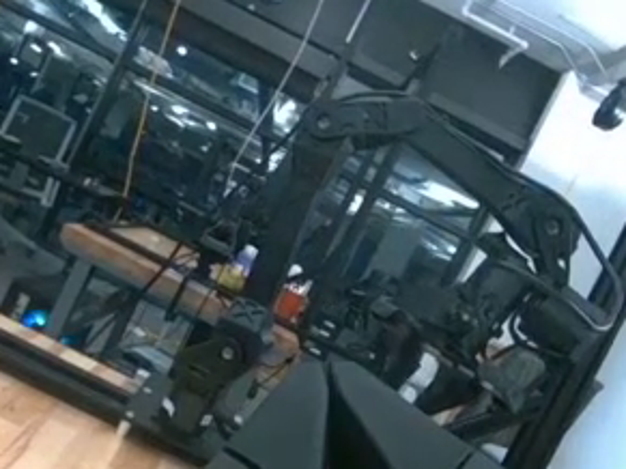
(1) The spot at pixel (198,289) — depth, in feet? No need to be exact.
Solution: Approximately 6 feet.
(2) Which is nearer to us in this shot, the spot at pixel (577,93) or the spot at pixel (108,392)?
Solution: The spot at pixel (108,392).
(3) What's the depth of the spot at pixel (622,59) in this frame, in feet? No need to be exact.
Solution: It's roughly 13 feet from the lens.
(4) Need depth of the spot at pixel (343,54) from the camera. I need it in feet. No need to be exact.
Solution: Looks like 15 feet.
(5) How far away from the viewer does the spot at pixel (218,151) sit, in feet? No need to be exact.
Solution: It's roughly 14 feet from the lens.
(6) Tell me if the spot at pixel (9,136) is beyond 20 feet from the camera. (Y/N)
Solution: N
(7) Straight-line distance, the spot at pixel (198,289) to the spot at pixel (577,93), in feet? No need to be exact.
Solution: approx 10 feet
